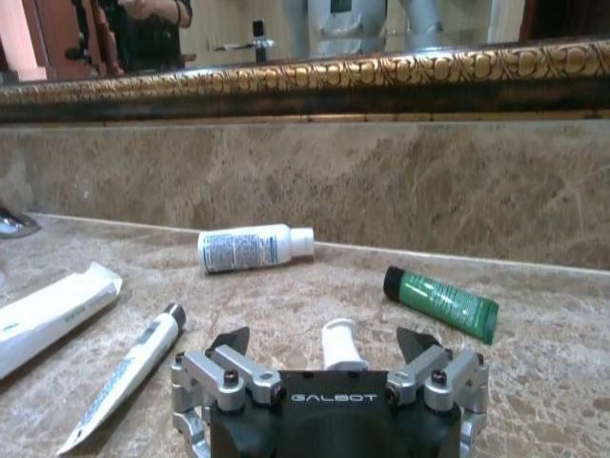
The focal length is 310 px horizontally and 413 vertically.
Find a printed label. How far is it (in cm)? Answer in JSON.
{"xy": [251, 248], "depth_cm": 36.8}
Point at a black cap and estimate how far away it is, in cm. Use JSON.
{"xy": [393, 283], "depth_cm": 30.9}
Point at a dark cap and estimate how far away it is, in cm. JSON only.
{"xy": [176, 313], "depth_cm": 28.6}
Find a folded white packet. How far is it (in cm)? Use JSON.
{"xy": [53, 309], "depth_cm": 28.5}
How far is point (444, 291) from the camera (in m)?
0.287
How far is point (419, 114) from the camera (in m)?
0.357
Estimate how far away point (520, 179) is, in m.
0.340
